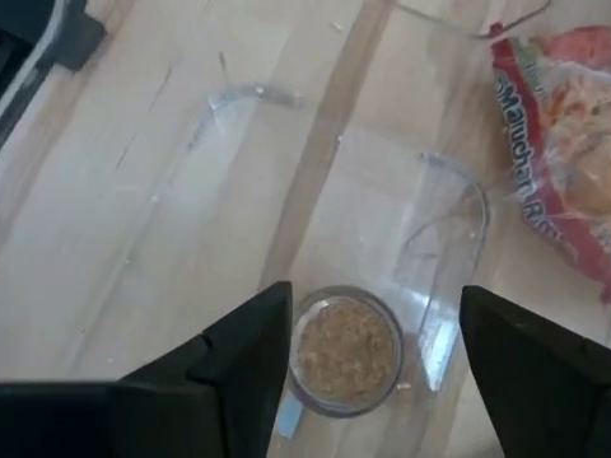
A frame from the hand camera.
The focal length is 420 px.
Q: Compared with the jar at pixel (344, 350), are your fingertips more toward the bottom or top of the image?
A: Top
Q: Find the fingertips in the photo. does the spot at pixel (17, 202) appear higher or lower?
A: Higher
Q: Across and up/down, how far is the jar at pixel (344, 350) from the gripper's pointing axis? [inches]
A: Left 0.3 inches, down 2.1 inches
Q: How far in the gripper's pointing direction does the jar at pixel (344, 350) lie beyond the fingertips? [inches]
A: 2.1 inches
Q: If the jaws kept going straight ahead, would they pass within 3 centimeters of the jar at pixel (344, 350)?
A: No
